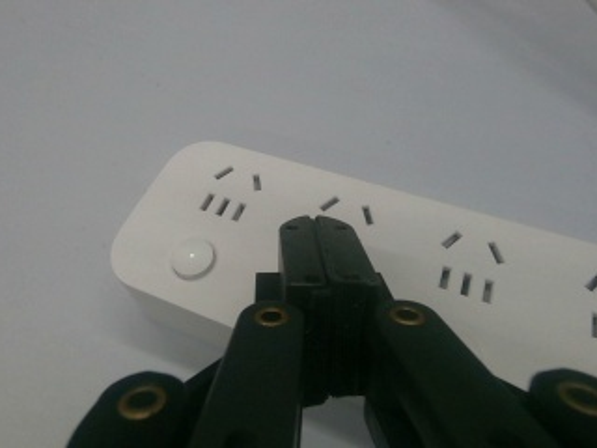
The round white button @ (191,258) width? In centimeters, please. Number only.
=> 1.4
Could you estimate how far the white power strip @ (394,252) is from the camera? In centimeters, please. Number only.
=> 13.4
